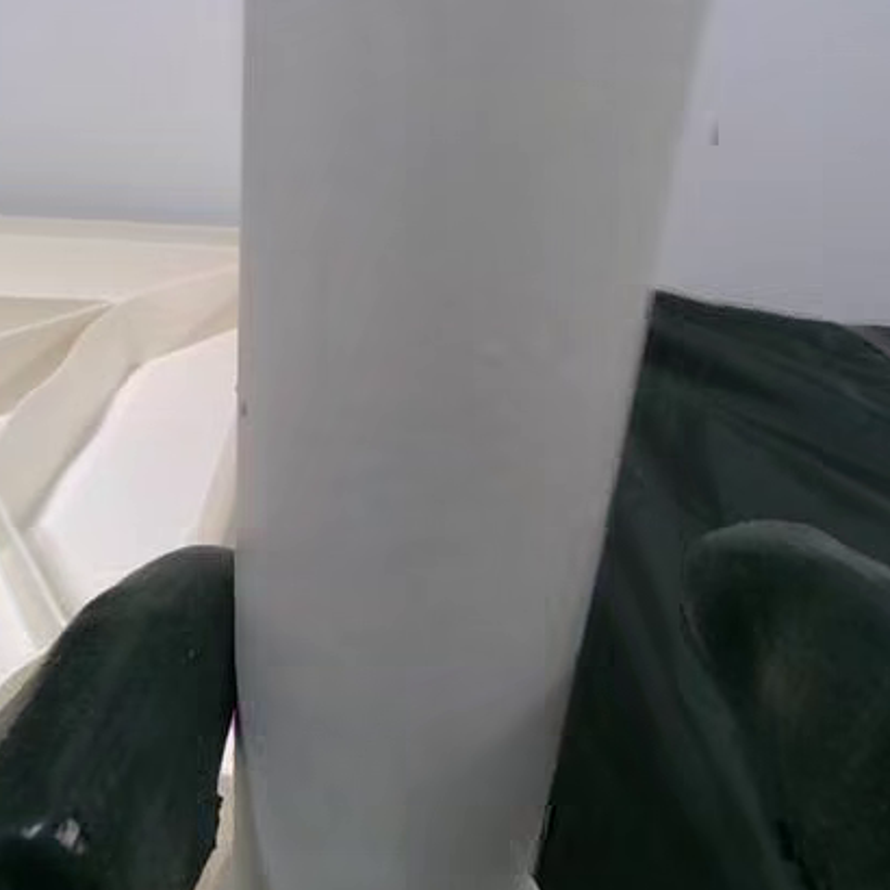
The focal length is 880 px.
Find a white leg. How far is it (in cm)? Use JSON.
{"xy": [461, 135], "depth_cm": 5.8}
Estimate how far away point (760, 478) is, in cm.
37.5
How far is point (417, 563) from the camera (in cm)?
7.0
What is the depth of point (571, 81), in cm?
5.7
